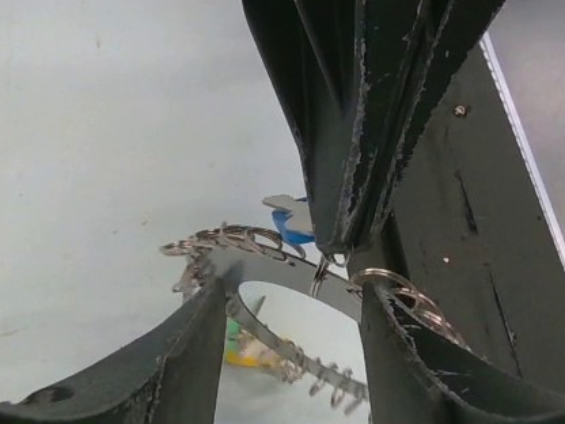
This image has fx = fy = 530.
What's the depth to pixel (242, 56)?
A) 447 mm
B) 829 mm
A) 447 mm
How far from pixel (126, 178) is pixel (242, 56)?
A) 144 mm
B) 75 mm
A) 144 mm
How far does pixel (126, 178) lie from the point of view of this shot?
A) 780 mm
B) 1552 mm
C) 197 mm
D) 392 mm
D) 392 mm
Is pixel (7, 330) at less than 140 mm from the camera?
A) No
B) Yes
A) No
